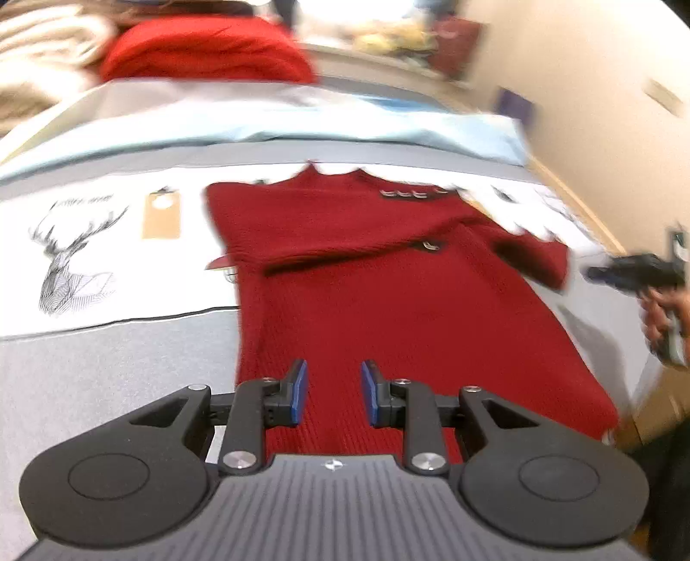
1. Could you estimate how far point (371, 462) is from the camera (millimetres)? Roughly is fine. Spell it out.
sixty-two millimetres
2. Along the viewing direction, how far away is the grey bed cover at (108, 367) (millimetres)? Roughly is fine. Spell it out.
two hundred fifty millimetres
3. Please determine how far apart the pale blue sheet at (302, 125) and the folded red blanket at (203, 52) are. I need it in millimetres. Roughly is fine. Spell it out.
three hundred seven millimetres
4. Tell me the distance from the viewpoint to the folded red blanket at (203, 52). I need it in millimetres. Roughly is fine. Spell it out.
five hundred thirty-four millimetres
